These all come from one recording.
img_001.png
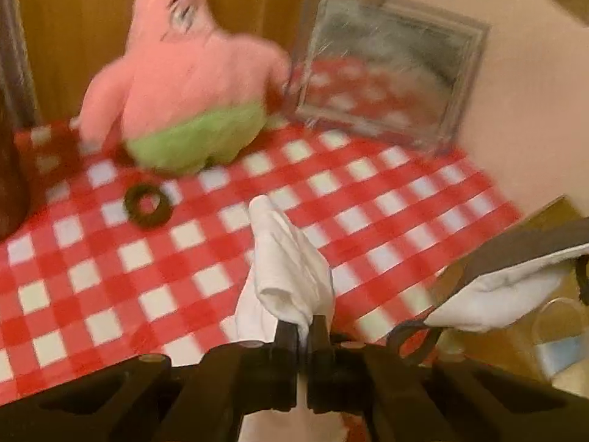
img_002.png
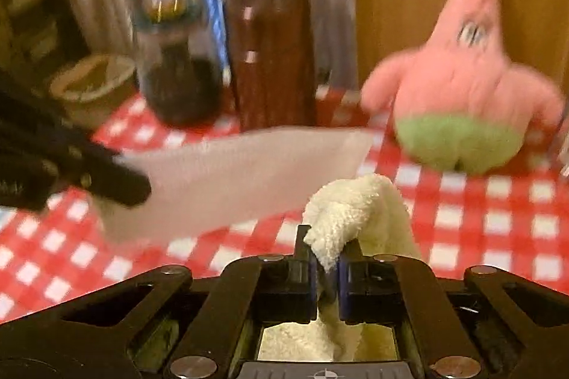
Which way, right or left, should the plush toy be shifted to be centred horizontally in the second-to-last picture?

right

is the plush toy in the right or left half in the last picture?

right

